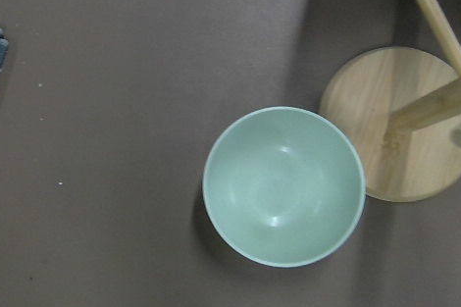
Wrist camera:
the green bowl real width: 13.4 cm
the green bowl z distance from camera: 42.4 cm
